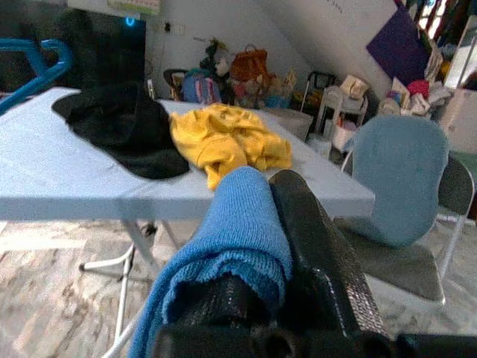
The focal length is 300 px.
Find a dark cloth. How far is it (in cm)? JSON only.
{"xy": [116, 117], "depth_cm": 63.0}
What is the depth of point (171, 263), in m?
0.064
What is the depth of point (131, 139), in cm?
57.7
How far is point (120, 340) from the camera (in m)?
0.849
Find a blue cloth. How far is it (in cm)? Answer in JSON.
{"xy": [239, 240], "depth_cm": 6.1}
